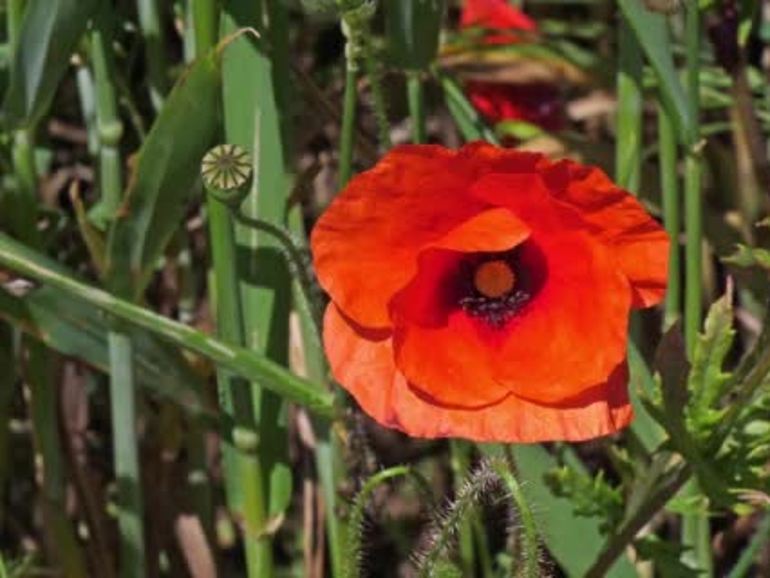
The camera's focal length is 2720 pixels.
Input: To grasp the black flower center, what opening width is needed? Roughly is fine. Use a full sentence.
Output: From the image, the width of the black flower center is estimated at 2 cm.
Input: What is the depth value of the black flower center? Roughly is fine. Use a full sentence.
Output: The black flower center sits 60 cm from the camera.
Input: How big is the poppy petal at x=450, y=421 along its longest side? Roughly is fine. Use a full sentence.
Output: The object referred to as the poppy petal at x=450, y=421 is roughly 6 cm long.
Input: Taking depth into account, what's the distance between the green leaf at x=163, y=177 and the poppy petal at x=450, y=421? Roughly is fine. Use a full sentence.
Output: The segment joining the green leaf at x=163, y=177 and the poppy petal at x=450, y=421 has a length of 9 cm.
